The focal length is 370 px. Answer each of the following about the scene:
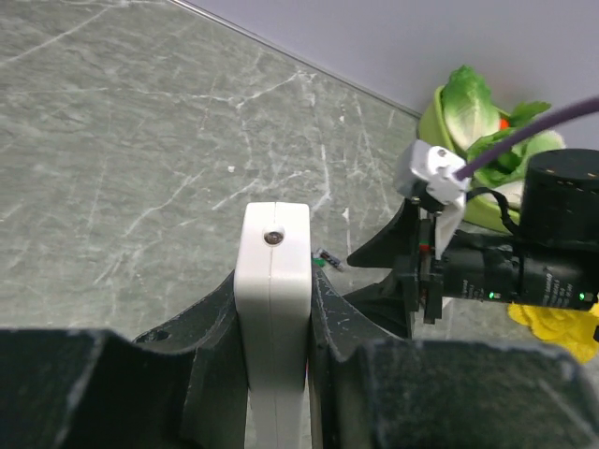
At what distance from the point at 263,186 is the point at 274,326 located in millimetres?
399

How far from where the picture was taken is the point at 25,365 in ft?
0.116

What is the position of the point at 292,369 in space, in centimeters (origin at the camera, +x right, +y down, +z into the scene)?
(-0.2, 4.6, 11.7)

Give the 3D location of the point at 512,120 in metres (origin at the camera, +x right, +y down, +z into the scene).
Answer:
(0.442, -0.221, 0.750)

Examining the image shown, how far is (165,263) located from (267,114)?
284mm

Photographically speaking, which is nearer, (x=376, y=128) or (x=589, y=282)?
(x=589, y=282)

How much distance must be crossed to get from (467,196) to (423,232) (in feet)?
0.142

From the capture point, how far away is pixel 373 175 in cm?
60.6

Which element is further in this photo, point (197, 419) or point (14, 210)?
point (14, 210)

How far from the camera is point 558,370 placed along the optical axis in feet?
0.115

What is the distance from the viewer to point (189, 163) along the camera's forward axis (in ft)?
1.476

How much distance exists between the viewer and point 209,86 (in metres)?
0.523

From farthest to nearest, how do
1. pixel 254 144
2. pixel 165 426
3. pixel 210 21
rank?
pixel 210 21
pixel 254 144
pixel 165 426

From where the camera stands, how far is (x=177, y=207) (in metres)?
0.417

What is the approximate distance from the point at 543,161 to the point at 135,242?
36.6 cm

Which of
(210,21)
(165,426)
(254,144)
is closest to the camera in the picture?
(165,426)

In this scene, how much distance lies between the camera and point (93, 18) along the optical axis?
18.92 inches

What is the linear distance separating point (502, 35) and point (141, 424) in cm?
77.0

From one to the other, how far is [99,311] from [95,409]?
344mm

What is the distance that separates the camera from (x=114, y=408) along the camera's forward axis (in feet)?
0.128

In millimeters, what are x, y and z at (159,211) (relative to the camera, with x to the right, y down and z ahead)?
(-153, -17, 404)

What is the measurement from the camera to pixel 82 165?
15.23 inches

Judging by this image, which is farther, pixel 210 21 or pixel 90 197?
pixel 210 21
